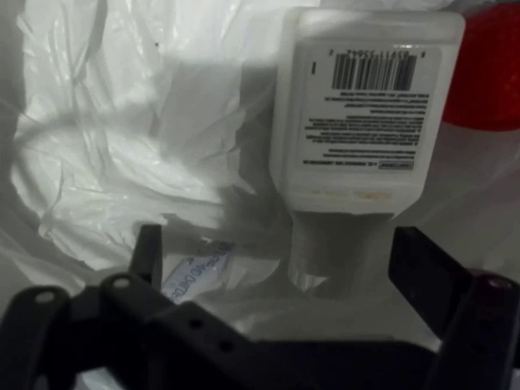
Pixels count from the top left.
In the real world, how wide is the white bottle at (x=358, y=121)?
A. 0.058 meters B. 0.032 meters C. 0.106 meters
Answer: A
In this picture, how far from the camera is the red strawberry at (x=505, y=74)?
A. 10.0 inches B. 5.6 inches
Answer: B
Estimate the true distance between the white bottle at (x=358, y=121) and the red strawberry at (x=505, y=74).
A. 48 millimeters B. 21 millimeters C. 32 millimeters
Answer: A
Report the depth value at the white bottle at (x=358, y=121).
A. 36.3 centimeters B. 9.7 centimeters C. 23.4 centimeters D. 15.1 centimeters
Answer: D
